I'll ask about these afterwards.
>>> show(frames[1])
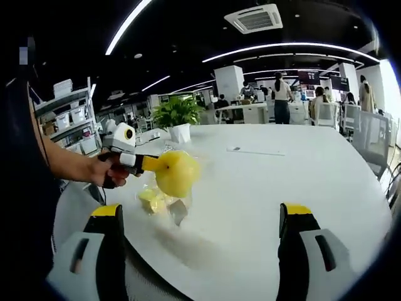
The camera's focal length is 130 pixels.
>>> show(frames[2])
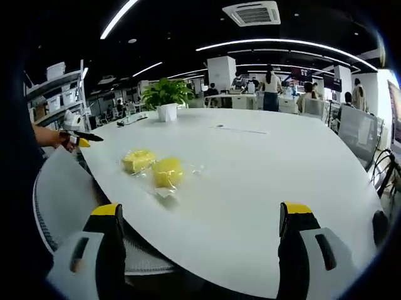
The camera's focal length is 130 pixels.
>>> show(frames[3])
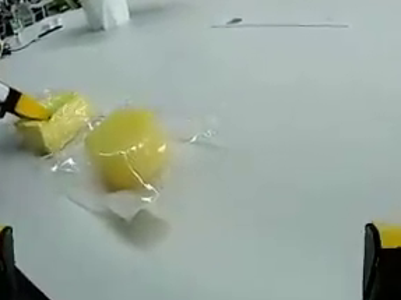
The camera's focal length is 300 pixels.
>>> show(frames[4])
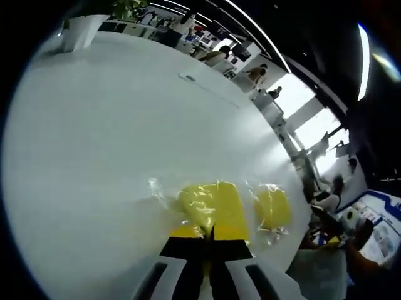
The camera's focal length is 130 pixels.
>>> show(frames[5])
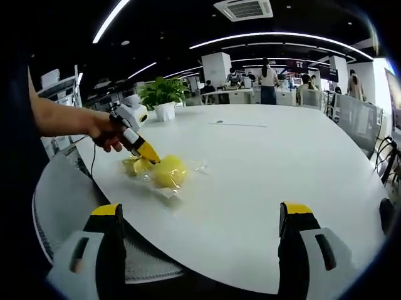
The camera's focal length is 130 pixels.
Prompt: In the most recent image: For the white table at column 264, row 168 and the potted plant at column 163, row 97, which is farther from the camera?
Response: the potted plant

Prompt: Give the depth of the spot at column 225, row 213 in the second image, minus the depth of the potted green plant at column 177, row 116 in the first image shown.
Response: -655 mm

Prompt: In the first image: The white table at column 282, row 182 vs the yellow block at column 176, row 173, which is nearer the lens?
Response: the yellow block

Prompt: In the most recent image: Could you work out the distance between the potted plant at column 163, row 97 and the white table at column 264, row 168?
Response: about 798 mm

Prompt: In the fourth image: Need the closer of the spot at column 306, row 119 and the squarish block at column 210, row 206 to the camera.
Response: the squarish block at column 210, row 206

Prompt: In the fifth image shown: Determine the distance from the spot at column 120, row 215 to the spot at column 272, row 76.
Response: about 2939 mm

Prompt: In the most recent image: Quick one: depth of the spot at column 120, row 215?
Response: about 84 mm

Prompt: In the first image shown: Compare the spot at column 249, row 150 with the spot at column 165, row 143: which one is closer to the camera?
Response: the spot at column 249, row 150

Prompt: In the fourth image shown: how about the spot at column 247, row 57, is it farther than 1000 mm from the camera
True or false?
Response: true

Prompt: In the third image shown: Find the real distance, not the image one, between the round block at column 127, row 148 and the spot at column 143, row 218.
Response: about 59 mm

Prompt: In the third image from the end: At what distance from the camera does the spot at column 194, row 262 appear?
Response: about 190 mm

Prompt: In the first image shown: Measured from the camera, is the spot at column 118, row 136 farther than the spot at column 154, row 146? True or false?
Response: false

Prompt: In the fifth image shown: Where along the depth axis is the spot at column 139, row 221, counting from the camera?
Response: about 194 mm

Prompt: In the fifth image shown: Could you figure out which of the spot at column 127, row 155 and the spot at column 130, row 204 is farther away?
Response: the spot at column 127, row 155

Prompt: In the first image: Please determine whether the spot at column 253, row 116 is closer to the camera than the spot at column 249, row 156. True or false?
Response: false

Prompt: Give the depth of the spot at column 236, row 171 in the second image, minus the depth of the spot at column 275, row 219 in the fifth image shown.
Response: 159 mm

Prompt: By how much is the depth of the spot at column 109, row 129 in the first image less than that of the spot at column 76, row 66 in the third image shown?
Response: 348 mm

